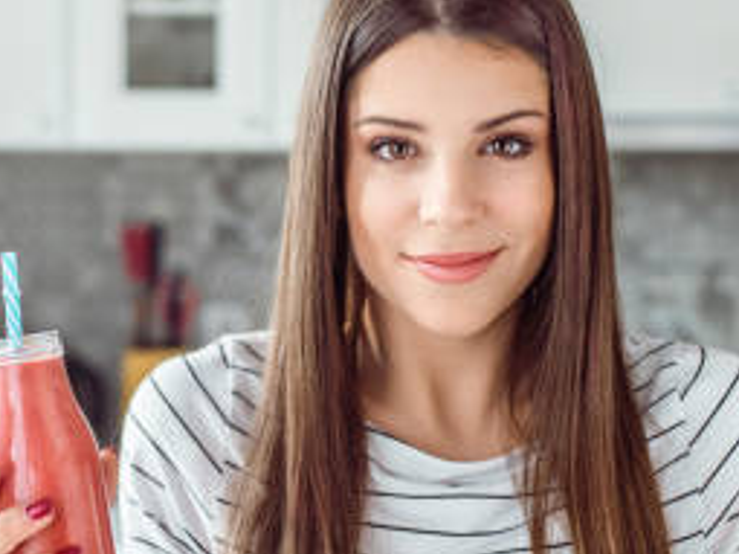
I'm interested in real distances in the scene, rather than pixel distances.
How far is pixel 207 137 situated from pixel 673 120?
29.4 inches

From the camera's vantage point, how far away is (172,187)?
2795 millimetres

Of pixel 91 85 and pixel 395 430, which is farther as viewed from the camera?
pixel 91 85

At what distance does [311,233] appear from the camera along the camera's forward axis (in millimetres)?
1070

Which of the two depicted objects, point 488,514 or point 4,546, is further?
point 488,514

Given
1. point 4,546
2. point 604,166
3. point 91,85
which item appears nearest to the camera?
point 4,546

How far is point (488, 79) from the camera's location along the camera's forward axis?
3.37ft

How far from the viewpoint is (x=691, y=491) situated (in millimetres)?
1134

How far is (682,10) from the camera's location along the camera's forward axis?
7.98 feet

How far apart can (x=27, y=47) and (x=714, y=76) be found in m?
1.11

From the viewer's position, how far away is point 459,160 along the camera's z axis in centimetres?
102

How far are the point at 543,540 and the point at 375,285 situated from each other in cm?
22

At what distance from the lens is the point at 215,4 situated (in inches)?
96.5

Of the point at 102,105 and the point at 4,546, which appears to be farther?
the point at 102,105

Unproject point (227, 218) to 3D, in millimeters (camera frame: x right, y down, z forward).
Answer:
(-267, -109, 2802)

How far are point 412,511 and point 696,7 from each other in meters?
1.54

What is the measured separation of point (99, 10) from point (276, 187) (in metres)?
0.53

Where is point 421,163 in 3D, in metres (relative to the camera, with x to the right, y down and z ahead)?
(0.04, -0.08, 1.04)

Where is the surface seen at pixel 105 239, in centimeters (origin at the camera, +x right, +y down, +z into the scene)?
(-50, -7, 279)

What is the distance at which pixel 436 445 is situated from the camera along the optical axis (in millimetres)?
1163

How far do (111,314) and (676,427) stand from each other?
1809mm

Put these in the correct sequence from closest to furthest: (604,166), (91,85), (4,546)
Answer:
1. (4,546)
2. (604,166)
3. (91,85)

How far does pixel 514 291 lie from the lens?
3.48ft
